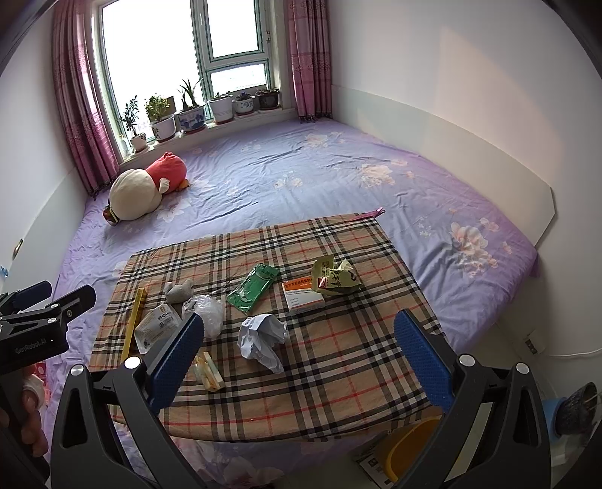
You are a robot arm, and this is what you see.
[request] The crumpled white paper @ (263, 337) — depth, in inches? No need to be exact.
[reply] ~10 in
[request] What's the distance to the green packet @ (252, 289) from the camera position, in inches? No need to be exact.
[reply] ~14 in
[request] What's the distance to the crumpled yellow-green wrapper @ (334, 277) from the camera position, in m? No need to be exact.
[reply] ~0.30 m
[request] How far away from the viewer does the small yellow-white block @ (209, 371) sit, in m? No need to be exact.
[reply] ~0.24 m
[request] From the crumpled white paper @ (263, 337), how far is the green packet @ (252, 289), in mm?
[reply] ~103 mm
